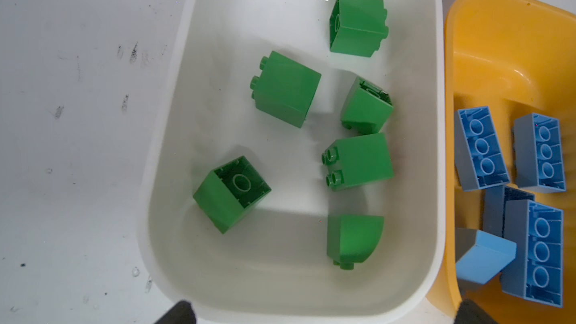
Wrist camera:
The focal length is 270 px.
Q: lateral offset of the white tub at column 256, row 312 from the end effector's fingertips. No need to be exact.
Left by 0.03 m.

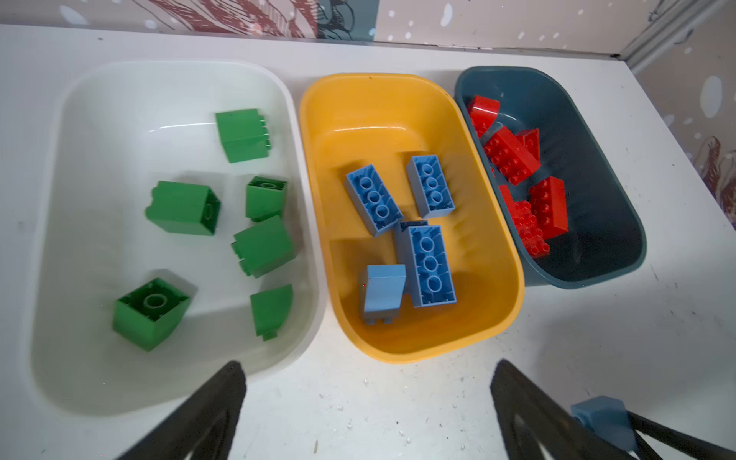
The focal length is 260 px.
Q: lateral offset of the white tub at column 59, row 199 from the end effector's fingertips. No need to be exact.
Left by 0.20 m.

